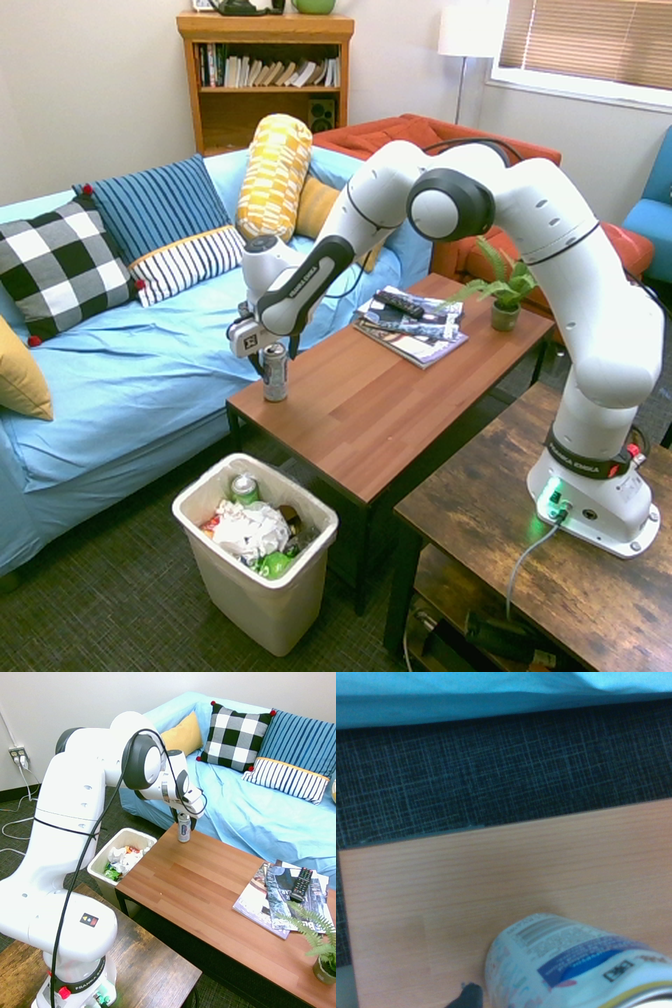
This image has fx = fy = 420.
Question: Taking 20 inches as the threshold, is the point at (346, 870) beyond it from the camera? Write 1 for yes and 0 for no.
Answer: 0

Question: Which has more distance from the camera: the point at (383, 862) or the point at (649, 794)?
Answer: the point at (649, 794)

Question: For the log: distance between the point at (541, 728) and the point at (471, 731)?
Answer: 4.8 inches

Question: Tell me: the point at (559, 820) or the point at (471, 731), which is nearer the camera?
Answer: the point at (559, 820)

Question: What's the z-distance of the point at (541, 728) from the camera?
Answer: 28.9 inches

Question: i need the depth for the point at (645, 927)
Answer: 9.1 inches

Question: Estimate the distance that separates the point at (649, 794) and the point at (383, 862).
Answer: 24.5 inches

Question: How far are the point at (645, 927) and the point at (346, 870) from each other?
Answer: 6.3 inches

